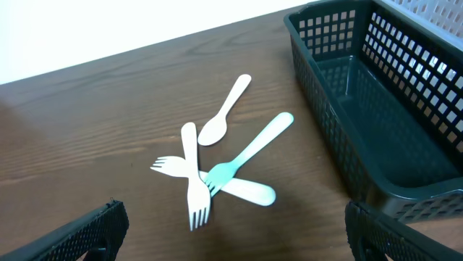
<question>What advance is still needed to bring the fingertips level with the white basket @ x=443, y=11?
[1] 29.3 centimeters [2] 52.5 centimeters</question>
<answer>[1] 29.3 centimeters</answer>
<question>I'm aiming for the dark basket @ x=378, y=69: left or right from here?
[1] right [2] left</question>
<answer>[1] right</answer>
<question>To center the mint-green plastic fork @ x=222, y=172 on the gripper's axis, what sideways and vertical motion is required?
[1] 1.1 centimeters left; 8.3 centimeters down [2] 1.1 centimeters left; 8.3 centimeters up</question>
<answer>[1] 1.1 centimeters left; 8.3 centimeters down</answer>
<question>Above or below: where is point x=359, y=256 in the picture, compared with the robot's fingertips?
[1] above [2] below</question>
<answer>[2] below</answer>
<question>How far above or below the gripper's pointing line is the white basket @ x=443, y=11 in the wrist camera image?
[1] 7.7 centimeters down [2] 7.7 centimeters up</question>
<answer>[2] 7.7 centimeters up</answer>
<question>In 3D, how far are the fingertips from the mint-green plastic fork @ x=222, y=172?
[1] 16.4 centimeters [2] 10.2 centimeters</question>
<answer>[1] 16.4 centimeters</answer>
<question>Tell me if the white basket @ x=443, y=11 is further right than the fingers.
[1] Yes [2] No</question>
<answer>[1] Yes</answer>
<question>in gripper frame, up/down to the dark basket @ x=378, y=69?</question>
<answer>0.7 centimeters up</answer>
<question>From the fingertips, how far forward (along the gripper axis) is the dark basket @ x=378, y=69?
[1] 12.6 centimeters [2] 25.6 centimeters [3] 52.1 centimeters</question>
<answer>[2] 25.6 centimeters</answer>
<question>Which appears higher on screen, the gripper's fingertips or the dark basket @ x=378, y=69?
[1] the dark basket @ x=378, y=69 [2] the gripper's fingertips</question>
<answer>[1] the dark basket @ x=378, y=69</answer>
